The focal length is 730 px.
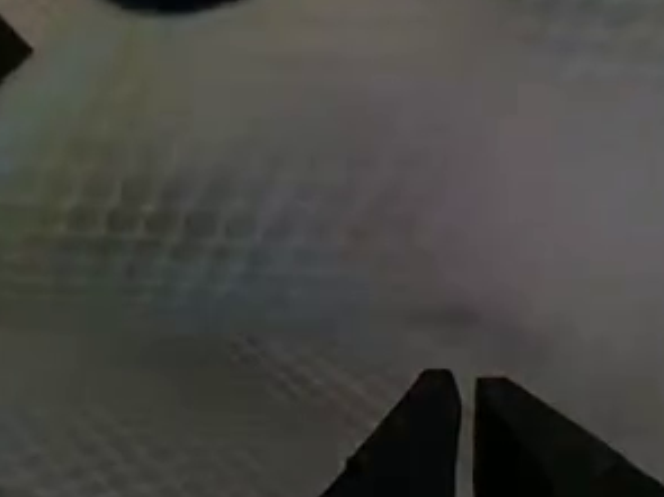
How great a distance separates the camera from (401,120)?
0.407ft

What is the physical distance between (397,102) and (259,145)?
0.024 m

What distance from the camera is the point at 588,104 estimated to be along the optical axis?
0.389 feet

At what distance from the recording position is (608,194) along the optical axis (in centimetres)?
11.8

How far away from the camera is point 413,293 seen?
0.406ft

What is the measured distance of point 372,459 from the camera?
2.87 inches

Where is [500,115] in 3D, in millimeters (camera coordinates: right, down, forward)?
(28, -22, 121)

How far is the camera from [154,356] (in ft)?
0.439

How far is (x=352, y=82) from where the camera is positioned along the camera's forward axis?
12.5 cm

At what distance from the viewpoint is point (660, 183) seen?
117 millimetres

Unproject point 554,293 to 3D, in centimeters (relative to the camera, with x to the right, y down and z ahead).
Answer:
(3.7, 0.8, 11.9)

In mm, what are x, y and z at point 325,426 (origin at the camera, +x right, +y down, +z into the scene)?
(-1, 31, 126)

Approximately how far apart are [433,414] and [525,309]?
0.135 feet

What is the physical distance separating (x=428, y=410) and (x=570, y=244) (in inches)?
1.86

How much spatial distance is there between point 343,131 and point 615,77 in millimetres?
46

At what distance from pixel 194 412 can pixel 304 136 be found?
0.052 meters

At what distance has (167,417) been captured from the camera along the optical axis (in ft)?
0.428
